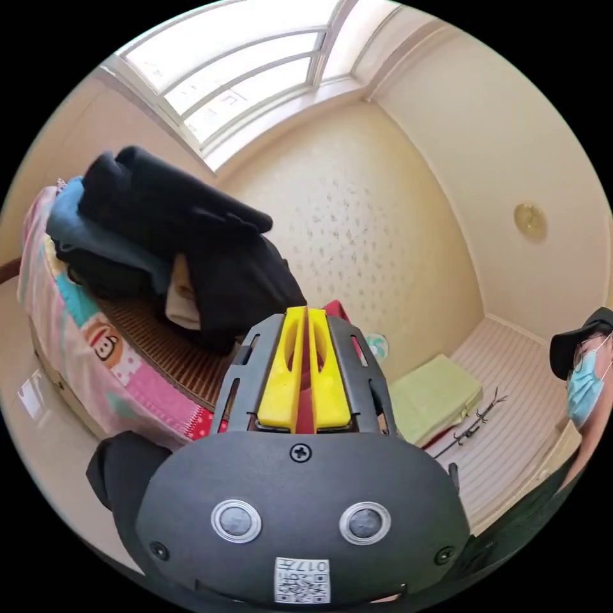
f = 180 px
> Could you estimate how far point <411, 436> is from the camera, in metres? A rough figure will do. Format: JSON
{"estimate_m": 1.64}
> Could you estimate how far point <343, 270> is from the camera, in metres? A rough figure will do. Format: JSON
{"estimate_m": 1.76}
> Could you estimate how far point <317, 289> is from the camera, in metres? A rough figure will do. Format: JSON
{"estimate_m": 1.78}
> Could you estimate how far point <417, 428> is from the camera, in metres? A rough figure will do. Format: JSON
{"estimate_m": 1.67}
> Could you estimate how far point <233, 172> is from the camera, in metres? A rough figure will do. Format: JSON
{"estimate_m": 1.36}
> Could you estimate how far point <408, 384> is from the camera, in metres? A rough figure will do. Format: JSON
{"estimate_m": 2.18}
